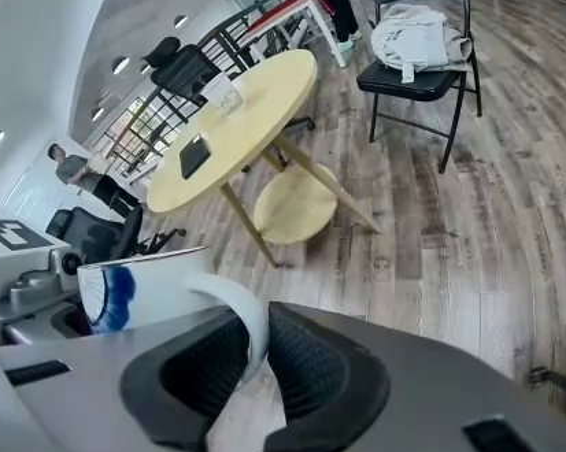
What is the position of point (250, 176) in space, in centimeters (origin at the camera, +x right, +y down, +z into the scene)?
(-25.6, -39.2, 157.7)

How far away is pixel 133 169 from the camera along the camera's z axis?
432.6cm

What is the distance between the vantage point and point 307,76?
1.043ft

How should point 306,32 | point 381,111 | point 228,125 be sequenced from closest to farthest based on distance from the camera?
point 228,125 → point 381,111 → point 306,32

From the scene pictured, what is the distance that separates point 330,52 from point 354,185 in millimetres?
2120

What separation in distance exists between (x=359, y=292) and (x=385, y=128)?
3.059 feet

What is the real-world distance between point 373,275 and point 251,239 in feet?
2.33

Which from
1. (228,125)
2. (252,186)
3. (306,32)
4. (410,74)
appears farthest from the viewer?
(306,32)

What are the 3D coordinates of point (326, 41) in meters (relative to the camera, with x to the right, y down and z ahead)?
(0.703, -2.589, 2.286)

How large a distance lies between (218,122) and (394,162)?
894 millimetres

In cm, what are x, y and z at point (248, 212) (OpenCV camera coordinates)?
(-22.8, -8.5, 136.5)

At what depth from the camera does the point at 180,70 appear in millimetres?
1101

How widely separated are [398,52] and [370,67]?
0.20 m

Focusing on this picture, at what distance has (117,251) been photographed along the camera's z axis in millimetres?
1300

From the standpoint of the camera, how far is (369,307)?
0.75m

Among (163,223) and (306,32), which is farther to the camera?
(306,32)

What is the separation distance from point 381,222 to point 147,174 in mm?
5042

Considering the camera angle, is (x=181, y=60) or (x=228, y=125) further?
(x=181, y=60)

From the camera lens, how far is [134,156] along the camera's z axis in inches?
151.19

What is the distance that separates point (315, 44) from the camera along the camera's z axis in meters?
2.43

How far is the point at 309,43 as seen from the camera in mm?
2636

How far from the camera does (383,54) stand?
2.027 feet
